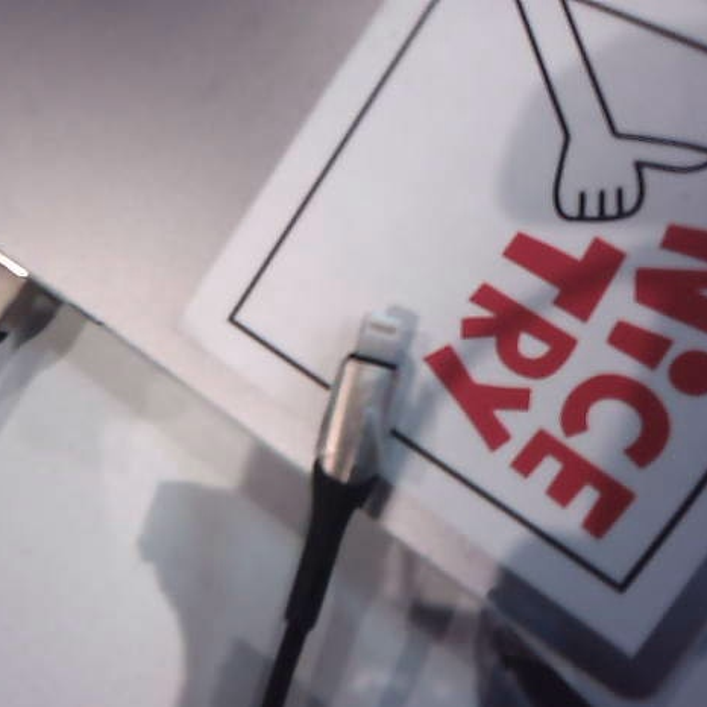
Prompt: Along the approach vector, what's the offset from the TCP to the sticker at (x=553, y=334)?
Response: Looks like 3.3 cm.

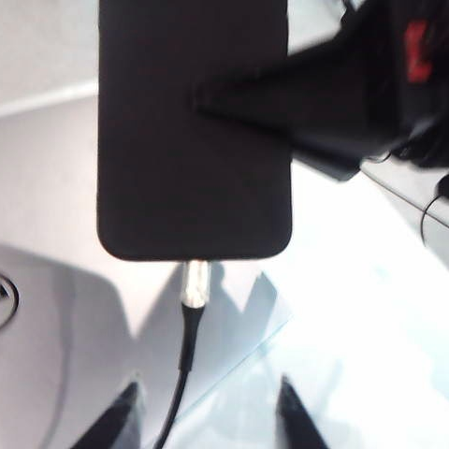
Prompt: Along the approach vector, what's the offset from the TCP to the phone at (x=194, y=141)?
Response: Looks like 9.8 cm.

